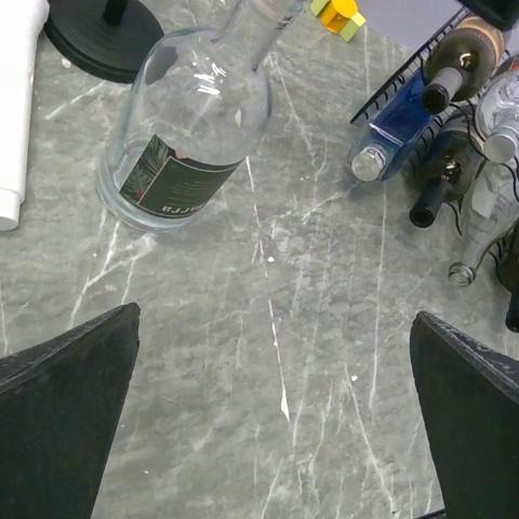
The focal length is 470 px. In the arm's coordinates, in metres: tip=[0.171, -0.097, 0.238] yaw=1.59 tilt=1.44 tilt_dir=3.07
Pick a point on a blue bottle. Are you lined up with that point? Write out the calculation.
Blue bottle: at (378, 140)
Where the gripper would land if lowered vertically: (88, 427)
Gap right in the picture ~ 0.238 m
Gap up in the picture ~ 0.341 m
Picture right, in the arm's axes = (cos(yaw), sin(yaw)) = (cos(1.59), sin(1.59)) = (-0.019, 1.000)
Picture up, in the arm's axes = (-sin(yaw), cos(yaw)) = (-1.000, -0.019)
Move = gap right * picture right + gap up * picture up = 0.238 * (-0.019, 1.000) + 0.341 * (-1.000, -0.019) = (-0.346, 0.232) m
New position = tip + move = (0.171, -0.097) + (-0.346, 0.232) = (-0.175, 0.135) m
Distance to move = sqrt((-0.346)**2 + 0.232**2) = 0.417 m
Lined up (within 0.02 m)? 0.417 >= 0.02, so no
